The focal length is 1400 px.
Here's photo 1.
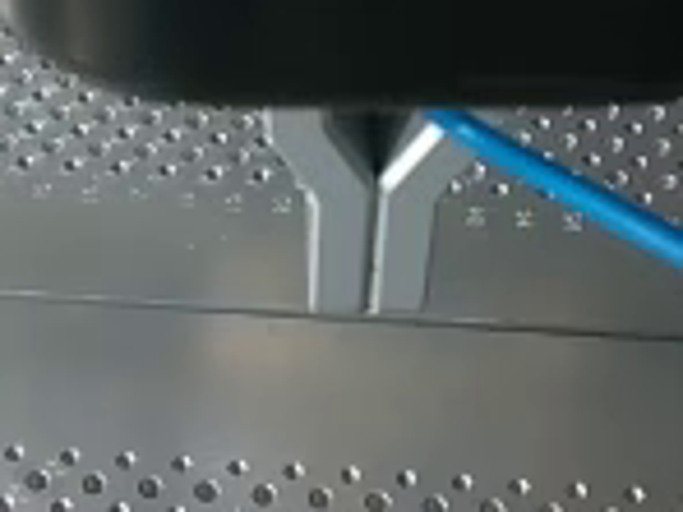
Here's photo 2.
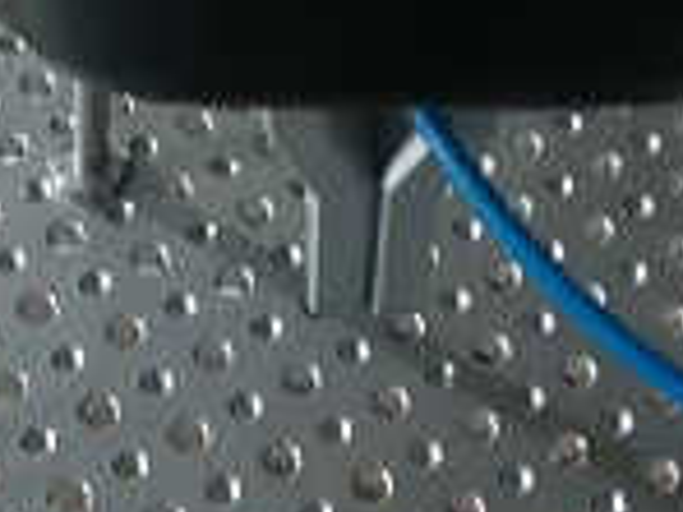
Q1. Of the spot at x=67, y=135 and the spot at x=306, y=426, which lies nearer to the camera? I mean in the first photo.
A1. The spot at x=306, y=426

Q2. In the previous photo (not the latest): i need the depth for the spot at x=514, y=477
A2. 50.6 cm

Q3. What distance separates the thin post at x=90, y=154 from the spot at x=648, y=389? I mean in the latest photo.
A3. 13.8 cm

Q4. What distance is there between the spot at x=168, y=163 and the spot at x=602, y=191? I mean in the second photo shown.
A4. 10.7 cm

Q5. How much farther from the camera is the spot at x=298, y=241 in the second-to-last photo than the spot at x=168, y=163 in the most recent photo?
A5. 23.3 cm

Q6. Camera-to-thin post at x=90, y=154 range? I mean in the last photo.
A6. 31.9 cm

